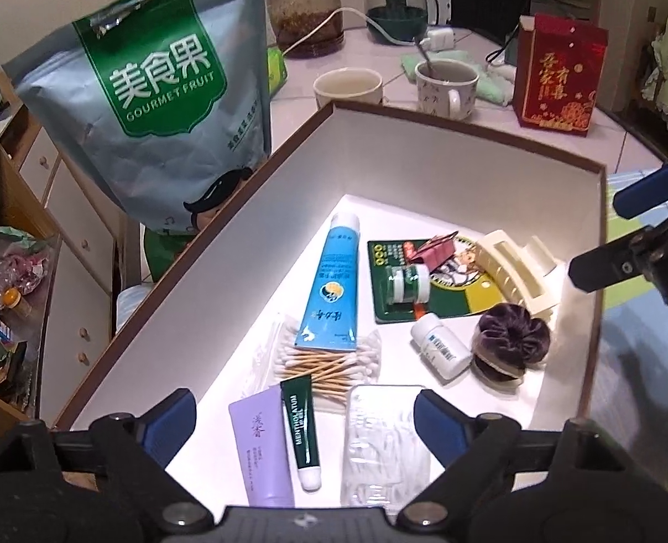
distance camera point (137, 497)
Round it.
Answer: ~6 cm
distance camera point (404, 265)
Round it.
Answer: ~37 cm
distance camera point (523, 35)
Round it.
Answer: ~44 cm
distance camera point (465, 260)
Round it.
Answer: ~37 cm
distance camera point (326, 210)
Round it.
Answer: ~41 cm
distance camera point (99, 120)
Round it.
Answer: ~24 cm
